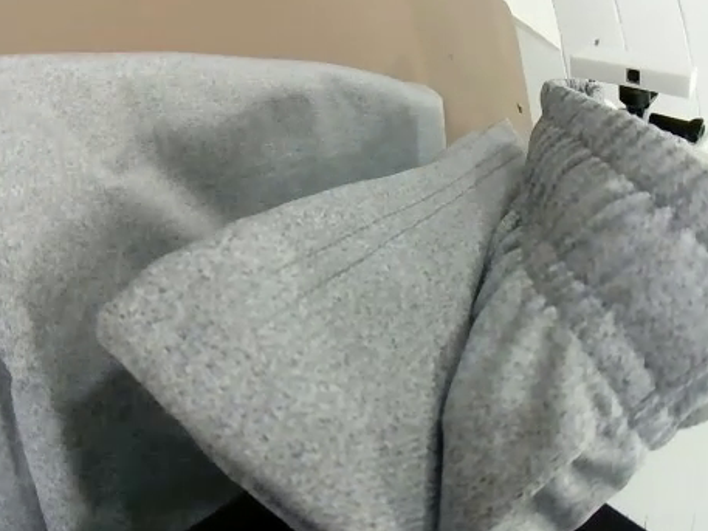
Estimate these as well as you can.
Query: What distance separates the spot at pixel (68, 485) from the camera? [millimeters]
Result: 114 mm
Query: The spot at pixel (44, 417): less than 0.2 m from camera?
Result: yes
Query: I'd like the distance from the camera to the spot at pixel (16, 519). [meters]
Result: 0.106 m
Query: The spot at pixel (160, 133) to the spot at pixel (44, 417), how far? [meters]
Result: 0.087 m
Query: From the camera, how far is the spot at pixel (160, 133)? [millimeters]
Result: 155 mm
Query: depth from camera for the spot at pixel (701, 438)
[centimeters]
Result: 160.4 cm
